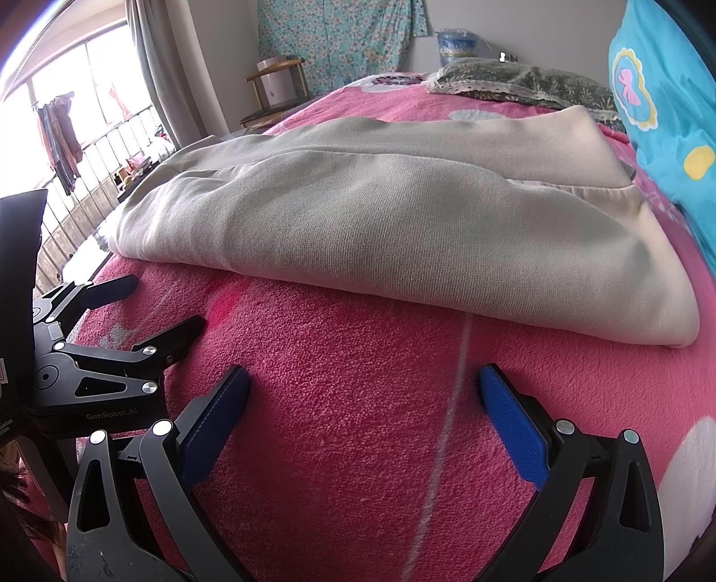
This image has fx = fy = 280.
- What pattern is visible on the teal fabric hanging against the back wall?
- The teal fabric has a small floral pattern.
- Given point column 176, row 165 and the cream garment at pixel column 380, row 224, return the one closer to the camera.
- the cream garment at pixel column 380, row 224
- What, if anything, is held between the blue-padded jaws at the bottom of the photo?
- Nothing is held between the blue-padded jaws.
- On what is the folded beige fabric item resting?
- On a pink blanket
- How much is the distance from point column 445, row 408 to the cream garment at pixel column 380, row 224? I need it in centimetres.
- 6.5 centimeters
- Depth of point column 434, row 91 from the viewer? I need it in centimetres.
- 38.5 centimeters
